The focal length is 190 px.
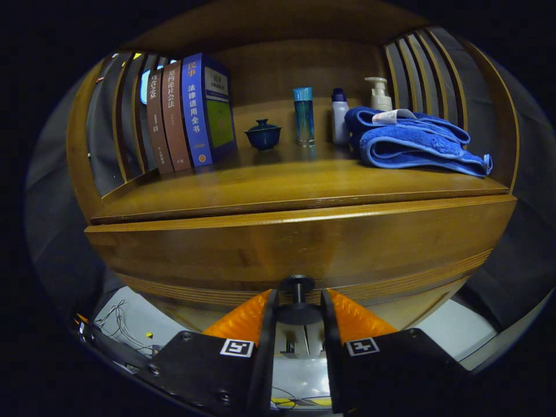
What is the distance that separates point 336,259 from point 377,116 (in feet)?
0.58

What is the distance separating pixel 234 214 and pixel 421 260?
0.16m

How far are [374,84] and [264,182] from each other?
13.96 inches

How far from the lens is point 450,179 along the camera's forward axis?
12.8 centimetres

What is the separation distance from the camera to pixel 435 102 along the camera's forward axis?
0.632 feet

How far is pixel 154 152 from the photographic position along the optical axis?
289 millimetres

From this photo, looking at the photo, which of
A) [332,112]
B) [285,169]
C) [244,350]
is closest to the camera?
[244,350]

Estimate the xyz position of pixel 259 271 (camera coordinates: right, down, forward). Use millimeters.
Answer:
(-15, 55, 137)

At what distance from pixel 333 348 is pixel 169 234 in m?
0.14

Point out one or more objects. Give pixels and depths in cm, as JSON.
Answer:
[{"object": "closed wooden drawer", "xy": [296, 247], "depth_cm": 12.3}]

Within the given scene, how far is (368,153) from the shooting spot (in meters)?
0.17

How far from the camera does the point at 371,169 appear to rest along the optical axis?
0.17m

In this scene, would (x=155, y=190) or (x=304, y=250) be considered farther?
(x=155, y=190)

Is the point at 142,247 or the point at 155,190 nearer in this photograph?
the point at 142,247

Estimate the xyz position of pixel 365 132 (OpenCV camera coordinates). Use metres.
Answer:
(0.090, -0.094, 0.172)

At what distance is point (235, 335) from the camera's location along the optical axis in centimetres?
7.4

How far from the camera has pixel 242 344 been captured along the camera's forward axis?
0.06m

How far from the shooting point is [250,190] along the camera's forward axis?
157 mm
